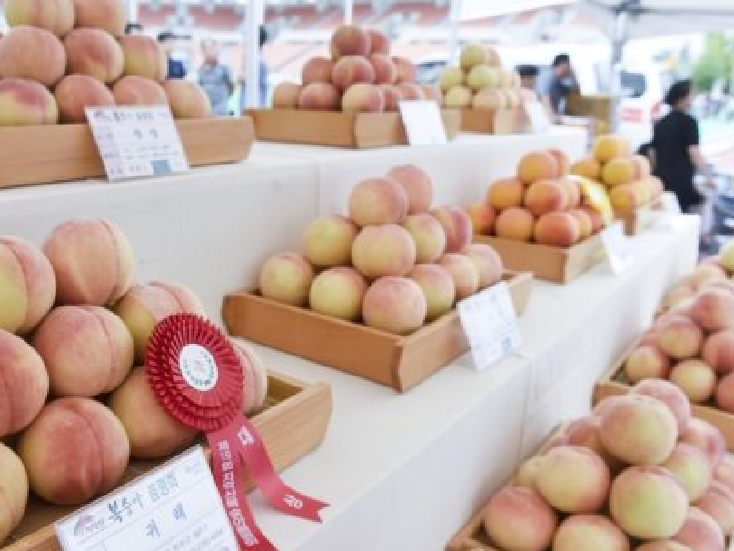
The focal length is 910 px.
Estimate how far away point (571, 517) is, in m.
0.959
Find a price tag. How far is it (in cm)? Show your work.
Pixel: (137, 140)
Edge pixels: (86, 117), (189, 166)
Apparent span = sqrt((189 - 86)^2 + (166 - 117)^2) = 114 px
Real span ≈ 12.2 cm
Depth = focal length * real span / apparent span = 910 * 12.2 / 114 = 97.4 cm
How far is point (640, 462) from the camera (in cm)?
97.0
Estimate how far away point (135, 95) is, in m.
0.998
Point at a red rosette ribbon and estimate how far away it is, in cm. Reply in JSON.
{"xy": [217, 413], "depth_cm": 68.0}
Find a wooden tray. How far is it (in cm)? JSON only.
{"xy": [33, 150], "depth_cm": 89.6}
